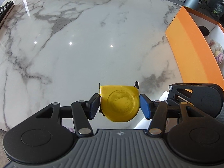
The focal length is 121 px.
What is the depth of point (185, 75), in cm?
27.7
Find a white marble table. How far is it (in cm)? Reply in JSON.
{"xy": [81, 44], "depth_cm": 27.3}
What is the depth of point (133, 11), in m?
0.38
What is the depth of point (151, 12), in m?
0.41
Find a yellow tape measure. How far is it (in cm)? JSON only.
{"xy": [119, 103], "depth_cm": 13.7}
